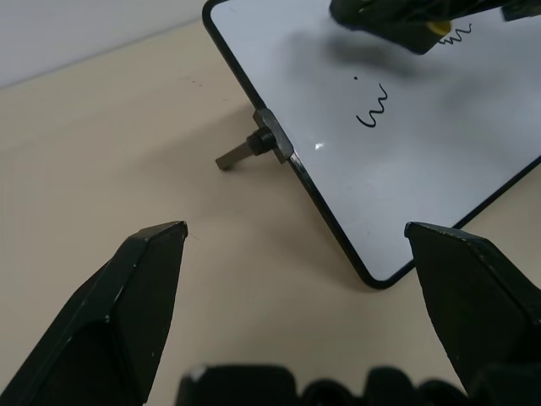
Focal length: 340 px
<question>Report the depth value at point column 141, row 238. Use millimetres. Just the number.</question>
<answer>78</answer>
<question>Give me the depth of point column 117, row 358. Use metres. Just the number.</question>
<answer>0.062</answer>
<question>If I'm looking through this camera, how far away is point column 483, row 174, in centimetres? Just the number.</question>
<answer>23.6</answer>
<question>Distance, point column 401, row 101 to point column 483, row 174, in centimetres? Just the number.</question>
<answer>7.9</answer>
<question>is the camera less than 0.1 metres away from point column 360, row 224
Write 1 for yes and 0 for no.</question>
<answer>0</answer>
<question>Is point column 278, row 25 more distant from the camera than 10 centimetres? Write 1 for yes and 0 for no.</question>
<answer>1</answer>
